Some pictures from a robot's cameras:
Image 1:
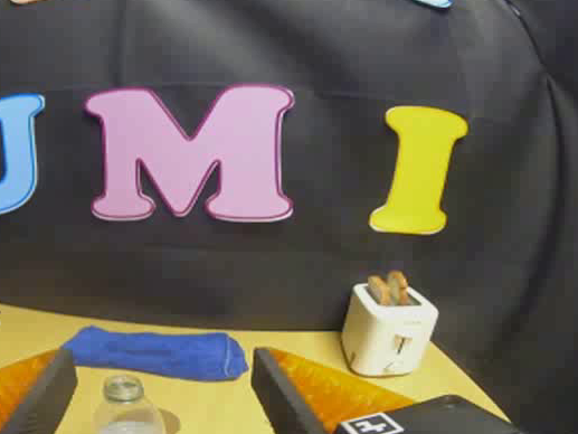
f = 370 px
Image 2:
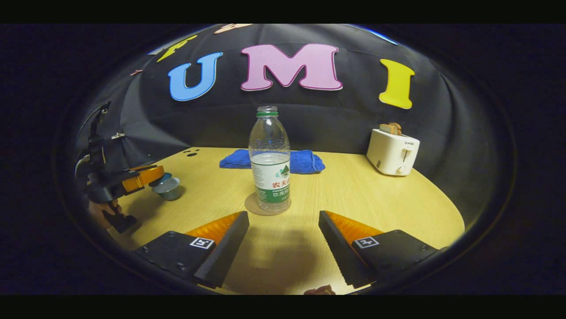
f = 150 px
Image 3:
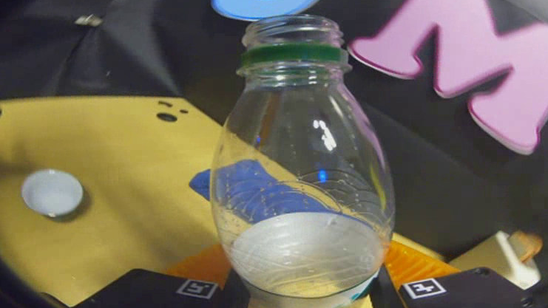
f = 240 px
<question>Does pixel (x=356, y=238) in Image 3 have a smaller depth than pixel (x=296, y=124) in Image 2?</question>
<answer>yes</answer>
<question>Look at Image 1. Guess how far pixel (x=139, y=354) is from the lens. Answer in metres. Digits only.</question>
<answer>0.571</answer>
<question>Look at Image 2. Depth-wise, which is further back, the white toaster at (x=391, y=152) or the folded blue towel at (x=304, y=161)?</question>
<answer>folded blue towel</answer>
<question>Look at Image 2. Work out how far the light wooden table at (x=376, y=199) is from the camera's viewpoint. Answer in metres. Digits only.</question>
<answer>0.275</answer>
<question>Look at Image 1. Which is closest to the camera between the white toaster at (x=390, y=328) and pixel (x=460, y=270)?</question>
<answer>white toaster at (x=390, y=328)</answer>
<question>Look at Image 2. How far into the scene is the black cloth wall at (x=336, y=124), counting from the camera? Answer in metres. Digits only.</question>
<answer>0.516</answer>
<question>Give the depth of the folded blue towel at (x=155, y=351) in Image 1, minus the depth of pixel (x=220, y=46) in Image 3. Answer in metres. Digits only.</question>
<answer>0.126</answer>
